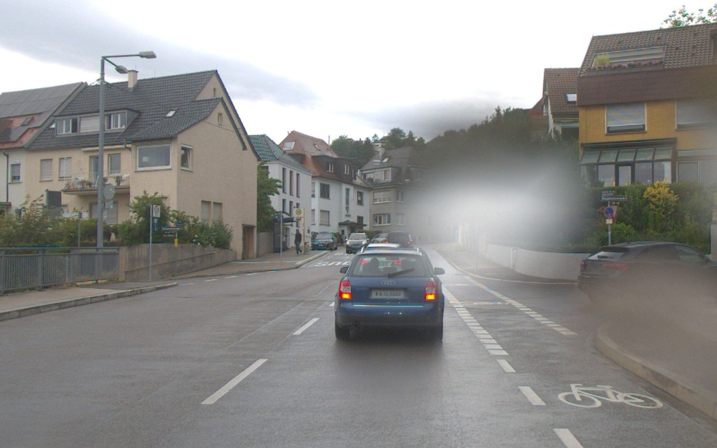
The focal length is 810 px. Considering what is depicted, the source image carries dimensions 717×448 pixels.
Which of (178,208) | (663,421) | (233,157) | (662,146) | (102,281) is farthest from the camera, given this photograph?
(233,157)

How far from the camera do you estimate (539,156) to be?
3561 cm

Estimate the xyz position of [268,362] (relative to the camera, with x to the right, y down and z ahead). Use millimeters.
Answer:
(-1183, 1734, 10660)

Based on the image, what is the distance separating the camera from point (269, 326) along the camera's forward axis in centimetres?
1542

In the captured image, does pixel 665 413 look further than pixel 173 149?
No

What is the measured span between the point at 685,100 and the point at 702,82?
1.10 m

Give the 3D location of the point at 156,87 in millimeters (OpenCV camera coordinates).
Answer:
(-13889, -8985, 56845)

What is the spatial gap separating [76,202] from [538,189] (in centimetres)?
3147

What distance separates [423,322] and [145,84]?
163ft

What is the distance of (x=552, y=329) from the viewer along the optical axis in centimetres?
1483

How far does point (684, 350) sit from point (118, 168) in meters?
50.6

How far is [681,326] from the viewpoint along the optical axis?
13339mm

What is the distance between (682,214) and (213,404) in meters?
30.5

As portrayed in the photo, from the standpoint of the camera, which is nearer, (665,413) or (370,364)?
(665,413)

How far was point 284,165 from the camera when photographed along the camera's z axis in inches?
3096

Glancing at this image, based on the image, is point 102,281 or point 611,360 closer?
point 611,360

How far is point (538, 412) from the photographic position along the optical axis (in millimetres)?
7646

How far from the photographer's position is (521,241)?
132 ft

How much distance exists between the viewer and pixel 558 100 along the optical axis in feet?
190

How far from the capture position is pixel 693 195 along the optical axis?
34648 millimetres

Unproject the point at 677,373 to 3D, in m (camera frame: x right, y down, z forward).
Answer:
(3.50, 1.57, 8.72)

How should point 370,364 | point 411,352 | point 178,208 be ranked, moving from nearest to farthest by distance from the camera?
point 370,364 → point 411,352 → point 178,208

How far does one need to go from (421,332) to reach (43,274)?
52.4ft
